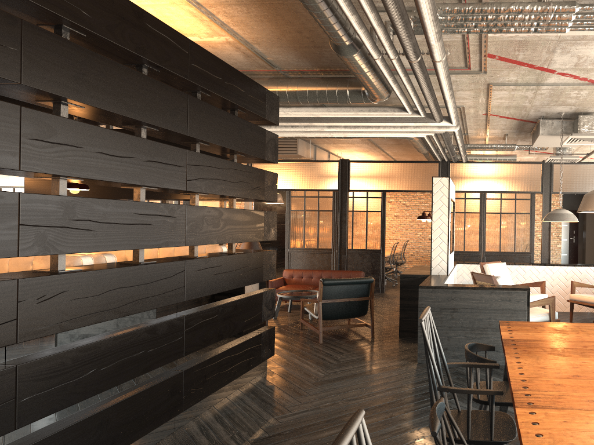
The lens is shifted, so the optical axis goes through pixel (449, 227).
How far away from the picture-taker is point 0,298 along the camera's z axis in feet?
6.80

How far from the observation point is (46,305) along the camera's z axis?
2294mm

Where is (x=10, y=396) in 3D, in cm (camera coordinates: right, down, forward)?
(-193, 75, 213)

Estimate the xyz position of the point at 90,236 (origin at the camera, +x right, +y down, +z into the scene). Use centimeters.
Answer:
(-189, 5, 254)

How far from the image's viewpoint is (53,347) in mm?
2394

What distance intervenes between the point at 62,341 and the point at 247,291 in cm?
195

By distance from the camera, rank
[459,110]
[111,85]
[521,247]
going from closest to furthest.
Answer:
1. [111,85]
2. [459,110]
3. [521,247]

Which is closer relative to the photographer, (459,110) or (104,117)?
(104,117)

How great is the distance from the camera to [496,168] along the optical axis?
9.27m

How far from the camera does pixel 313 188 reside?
951cm

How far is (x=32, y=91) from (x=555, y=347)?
115 inches

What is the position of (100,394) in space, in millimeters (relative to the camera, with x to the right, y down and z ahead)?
(-1953, 934, 2697)

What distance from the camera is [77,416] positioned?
254 centimetres

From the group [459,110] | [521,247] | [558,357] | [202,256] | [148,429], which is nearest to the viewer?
[558,357]

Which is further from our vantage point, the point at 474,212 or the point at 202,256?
the point at 474,212

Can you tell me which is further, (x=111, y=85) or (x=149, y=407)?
(x=149, y=407)

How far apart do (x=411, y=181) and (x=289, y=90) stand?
4.48 m

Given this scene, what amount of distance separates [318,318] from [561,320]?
377cm

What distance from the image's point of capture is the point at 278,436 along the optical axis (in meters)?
3.31

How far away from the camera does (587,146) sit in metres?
9.59

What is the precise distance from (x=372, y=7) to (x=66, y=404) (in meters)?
2.65

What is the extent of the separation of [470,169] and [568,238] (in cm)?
807

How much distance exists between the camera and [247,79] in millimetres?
4199
